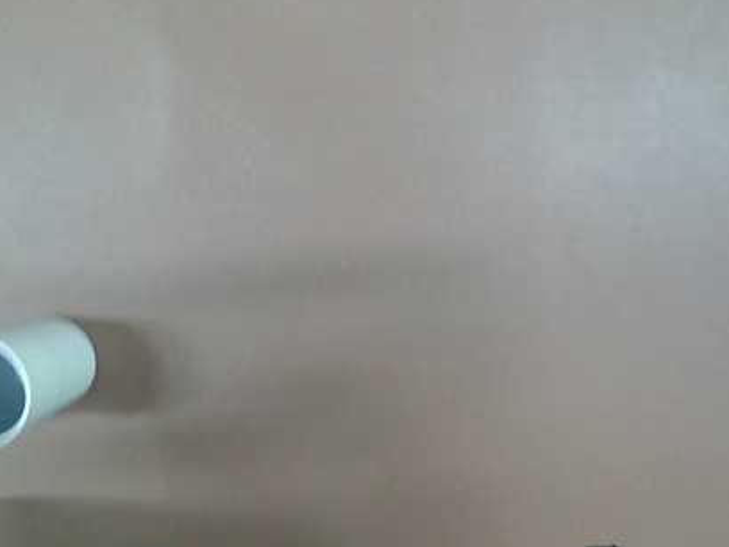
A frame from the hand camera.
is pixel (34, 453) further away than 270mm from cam yep
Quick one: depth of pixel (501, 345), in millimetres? 546mm
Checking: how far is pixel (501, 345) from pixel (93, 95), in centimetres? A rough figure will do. 38cm
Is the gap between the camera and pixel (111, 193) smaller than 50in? yep
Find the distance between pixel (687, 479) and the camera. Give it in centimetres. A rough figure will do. 53cm
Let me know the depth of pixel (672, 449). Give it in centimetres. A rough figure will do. 53cm
